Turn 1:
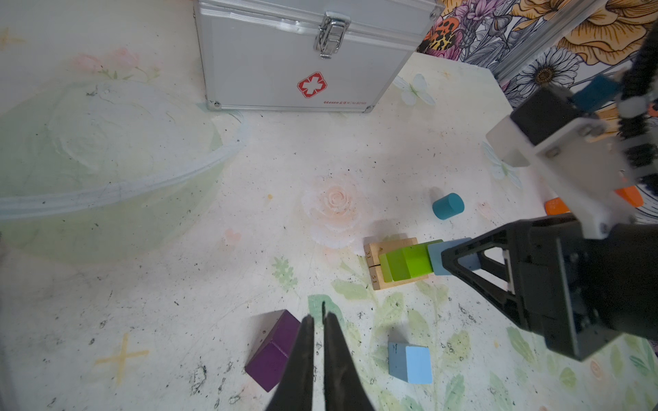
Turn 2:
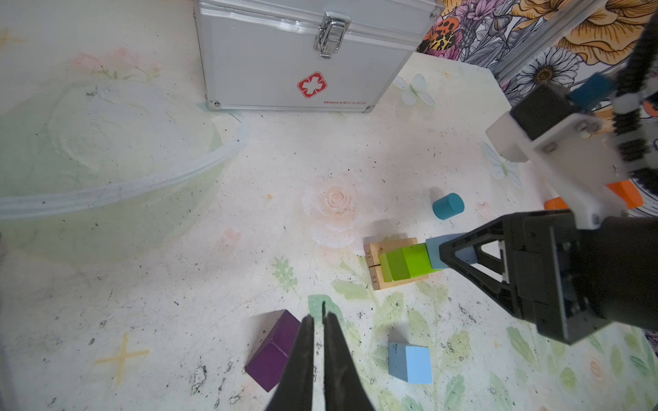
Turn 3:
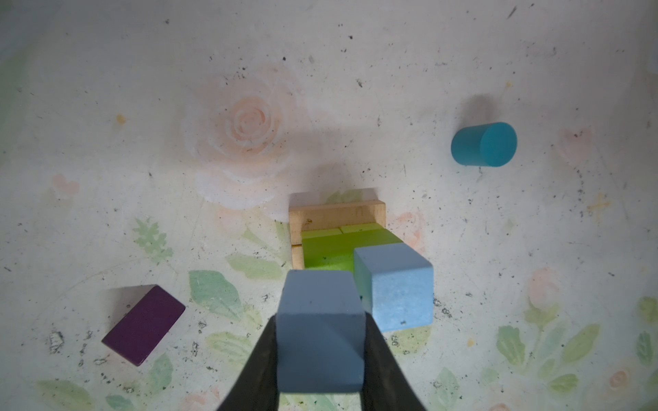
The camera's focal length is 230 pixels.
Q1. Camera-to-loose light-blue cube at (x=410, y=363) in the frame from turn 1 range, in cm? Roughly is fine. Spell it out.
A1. twenty-three centimetres

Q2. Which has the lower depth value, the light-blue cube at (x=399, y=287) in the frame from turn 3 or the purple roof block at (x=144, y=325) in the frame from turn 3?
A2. the light-blue cube

